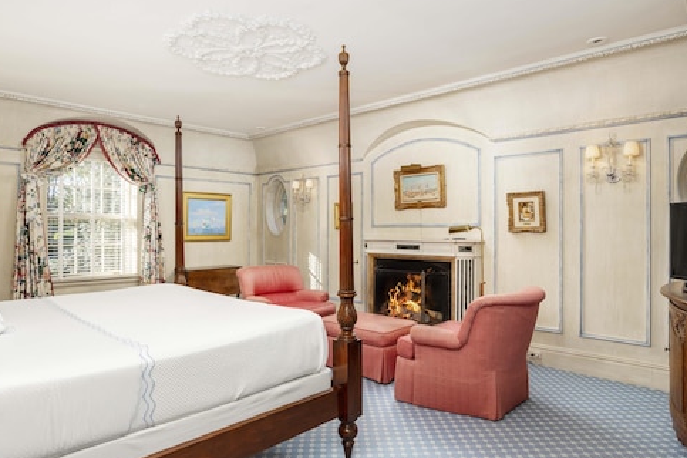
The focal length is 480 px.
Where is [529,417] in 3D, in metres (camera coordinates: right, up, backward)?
(1.30, -1.32, -3.34)

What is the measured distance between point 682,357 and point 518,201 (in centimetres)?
243

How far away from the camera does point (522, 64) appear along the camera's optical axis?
4.28 m

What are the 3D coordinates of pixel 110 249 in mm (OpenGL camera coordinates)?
(-3127, -274, -6386)

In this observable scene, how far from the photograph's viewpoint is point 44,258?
549 centimetres

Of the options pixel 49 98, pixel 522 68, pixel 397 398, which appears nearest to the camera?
pixel 397 398

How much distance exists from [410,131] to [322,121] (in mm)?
1333

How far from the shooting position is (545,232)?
4587 mm

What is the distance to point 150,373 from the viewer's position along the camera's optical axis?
1.96 m

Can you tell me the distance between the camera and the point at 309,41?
3.75 meters

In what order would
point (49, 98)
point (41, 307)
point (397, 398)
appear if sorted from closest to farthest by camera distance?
1. point (41, 307)
2. point (397, 398)
3. point (49, 98)

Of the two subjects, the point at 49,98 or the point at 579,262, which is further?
the point at 49,98

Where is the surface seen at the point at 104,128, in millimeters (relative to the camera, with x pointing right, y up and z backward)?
(-3087, 1298, -6143)

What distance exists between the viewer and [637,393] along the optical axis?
3841 millimetres

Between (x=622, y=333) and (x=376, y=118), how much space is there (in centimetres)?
348

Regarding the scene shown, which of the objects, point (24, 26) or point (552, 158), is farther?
point (552, 158)

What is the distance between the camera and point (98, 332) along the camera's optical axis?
2.39 metres

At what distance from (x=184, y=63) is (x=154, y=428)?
3298mm

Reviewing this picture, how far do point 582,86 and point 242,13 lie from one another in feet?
9.73

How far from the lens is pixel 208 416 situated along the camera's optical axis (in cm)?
214

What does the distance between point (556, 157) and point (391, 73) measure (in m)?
1.75

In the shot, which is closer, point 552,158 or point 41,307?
point 41,307

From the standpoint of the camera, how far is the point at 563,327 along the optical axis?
14.8 feet
